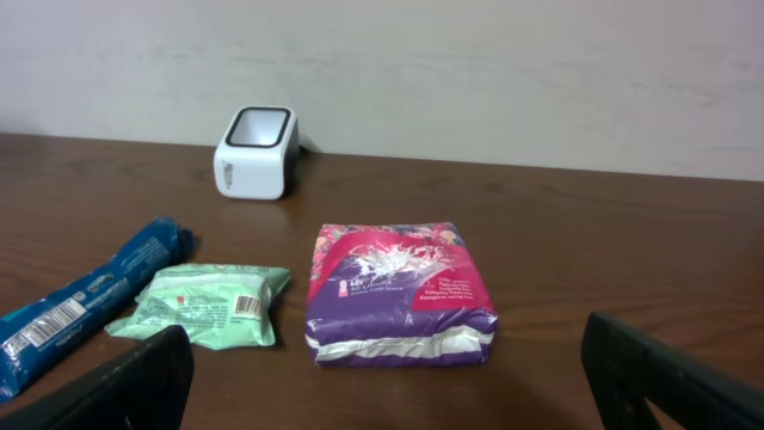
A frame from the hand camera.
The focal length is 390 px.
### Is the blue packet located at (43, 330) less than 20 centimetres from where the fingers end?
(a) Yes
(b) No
(b)

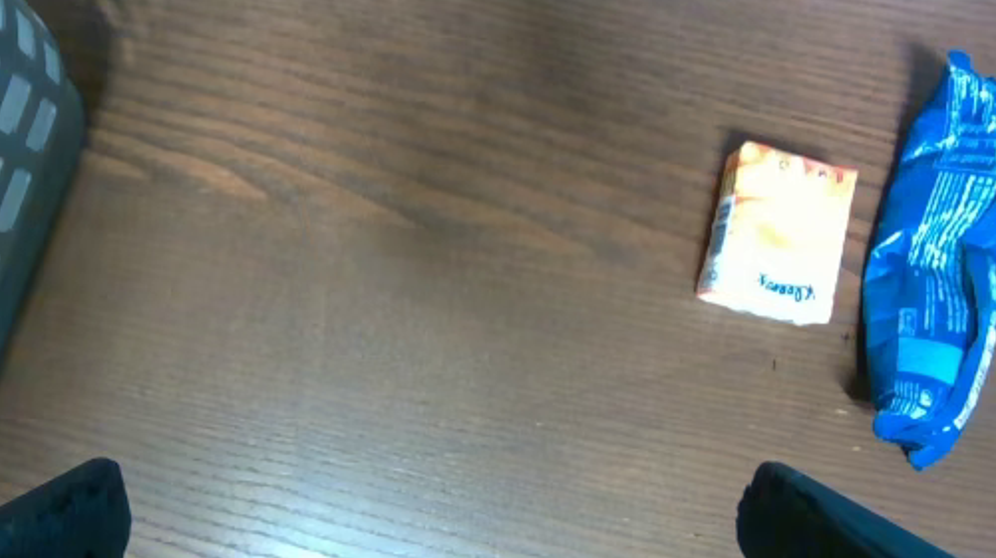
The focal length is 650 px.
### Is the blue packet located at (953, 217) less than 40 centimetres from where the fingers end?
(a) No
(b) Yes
(b)

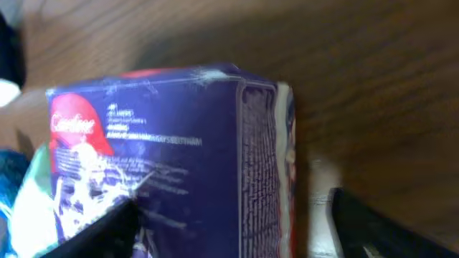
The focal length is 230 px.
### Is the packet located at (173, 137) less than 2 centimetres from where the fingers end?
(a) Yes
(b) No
(b)

